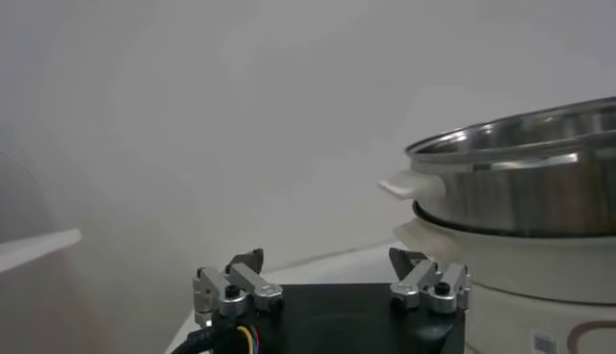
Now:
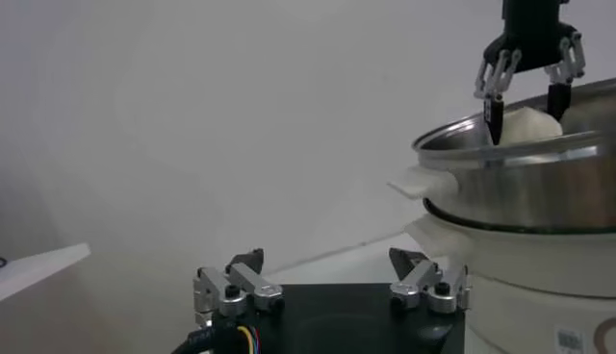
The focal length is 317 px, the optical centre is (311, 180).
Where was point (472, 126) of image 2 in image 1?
[463, 137]
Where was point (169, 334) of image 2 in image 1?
[153, 330]
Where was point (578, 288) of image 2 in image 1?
[557, 292]
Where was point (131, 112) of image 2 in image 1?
[131, 104]
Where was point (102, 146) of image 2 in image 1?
[99, 137]
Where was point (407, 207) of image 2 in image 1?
[399, 215]
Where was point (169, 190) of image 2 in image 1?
[164, 185]
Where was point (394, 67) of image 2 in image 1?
[392, 78]
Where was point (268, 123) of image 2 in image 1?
[266, 124]
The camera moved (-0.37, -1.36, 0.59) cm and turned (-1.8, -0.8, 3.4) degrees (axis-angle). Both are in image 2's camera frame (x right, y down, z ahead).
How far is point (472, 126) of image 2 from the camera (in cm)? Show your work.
Match in image 1: (463, 137)
Lens distortion: small
With the camera's turn undone = (463, 137) rotated by (1.8, 0.8, -3.4) degrees = (466, 117)
Shift in y = 117 − 126 = -9 px, too small to triangulate
Depth by eye ≈ 45.0 cm
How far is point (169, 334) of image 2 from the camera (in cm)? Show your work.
Match in image 1: (153, 330)
Lens distortion: small
With the camera's turn undone = (153, 330) rotated by (1.8, 0.8, -3.4) degrees = (169, 326)
Shift in y = 326 − 334 = -8 px, too small to triangulate
Depth by eye ≈ 71.6 cm
